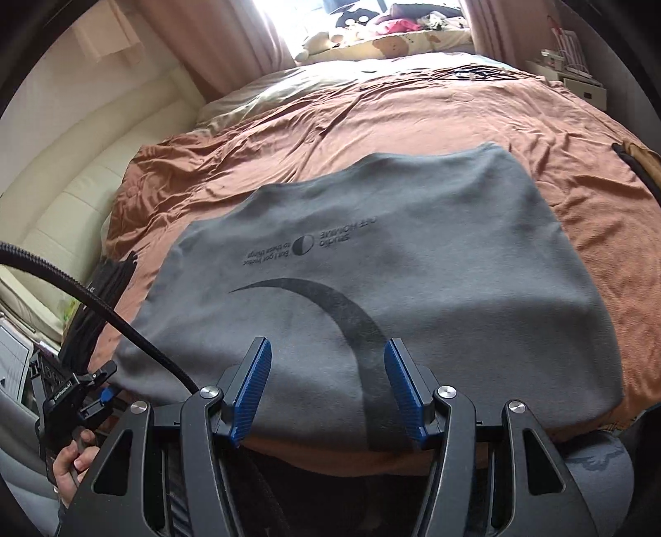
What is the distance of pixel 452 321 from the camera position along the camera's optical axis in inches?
5.89

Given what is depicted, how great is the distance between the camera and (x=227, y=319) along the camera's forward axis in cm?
22.5

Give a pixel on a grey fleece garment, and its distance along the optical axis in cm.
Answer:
(413, 255), 19.5 cm

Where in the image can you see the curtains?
[231,45]

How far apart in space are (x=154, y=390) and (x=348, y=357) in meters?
0.18

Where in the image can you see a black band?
[634, 165]

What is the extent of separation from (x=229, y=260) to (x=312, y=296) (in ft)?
0.44

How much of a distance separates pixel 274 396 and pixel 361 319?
8.0 cm

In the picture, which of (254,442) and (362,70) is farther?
(362,70)

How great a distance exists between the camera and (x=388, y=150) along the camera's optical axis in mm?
425

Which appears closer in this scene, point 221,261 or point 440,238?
point 440,238

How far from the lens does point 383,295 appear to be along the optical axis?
7.26 inches

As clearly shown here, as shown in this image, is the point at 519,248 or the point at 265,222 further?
the point at 265,222

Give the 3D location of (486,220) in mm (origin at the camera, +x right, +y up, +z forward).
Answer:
(136, 50, 190)

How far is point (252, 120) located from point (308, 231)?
0.98 meters

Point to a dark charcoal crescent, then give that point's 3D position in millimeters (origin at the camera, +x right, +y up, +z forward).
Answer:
(330,305), at (2, -20, 199)

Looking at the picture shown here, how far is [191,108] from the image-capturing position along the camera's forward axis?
3.896 ft

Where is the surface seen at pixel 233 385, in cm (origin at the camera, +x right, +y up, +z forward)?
(-3.6, -4.1, 9.0)

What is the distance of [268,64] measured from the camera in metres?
1.19

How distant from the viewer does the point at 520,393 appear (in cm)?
10.3

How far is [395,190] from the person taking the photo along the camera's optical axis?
0.856 feet
